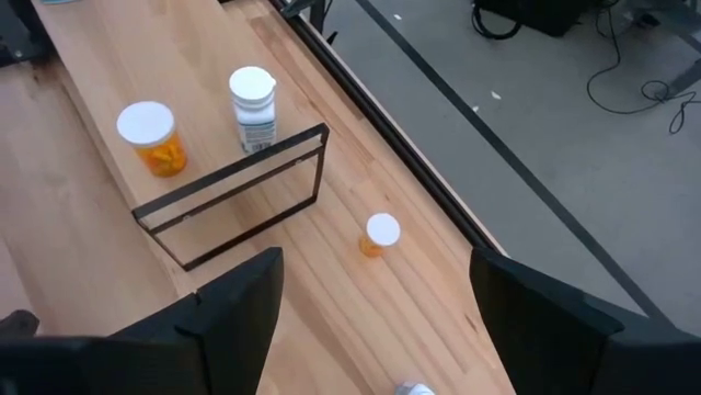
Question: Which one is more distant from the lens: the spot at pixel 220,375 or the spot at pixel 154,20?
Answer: the spot at pixel 154,20

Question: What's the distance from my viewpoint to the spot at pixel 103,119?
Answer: roughly 371 millimeters

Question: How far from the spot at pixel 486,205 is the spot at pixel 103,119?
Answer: roughly 1491 millimeters

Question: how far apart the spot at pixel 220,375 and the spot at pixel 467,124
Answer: roughly 1854 millimeters

